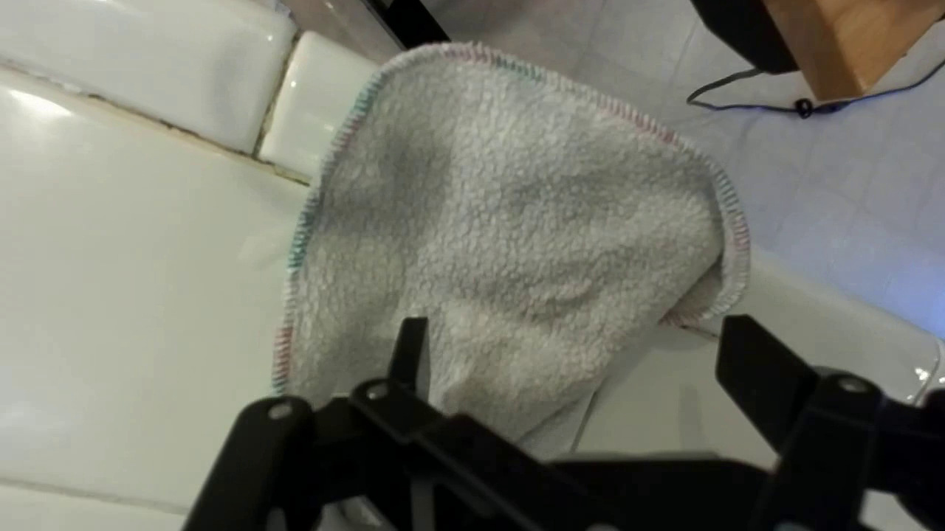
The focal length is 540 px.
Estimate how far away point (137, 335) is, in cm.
15.6
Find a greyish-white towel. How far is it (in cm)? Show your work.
Pixel: (510, 214)
Opposite edges: (305, 204), (737, 302)
Size in pixels = √((737 - 305)² + (302 - 204)²) = 443 px
True size ≈ 14.7 cm
Depth = focal length · true size / size in pixels = 540 · 14.7 / 443 = 17.9 cm
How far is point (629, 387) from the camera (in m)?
0.210
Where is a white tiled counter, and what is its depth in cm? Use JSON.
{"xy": [139, 310], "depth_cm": 15.5}
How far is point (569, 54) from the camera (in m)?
1.073
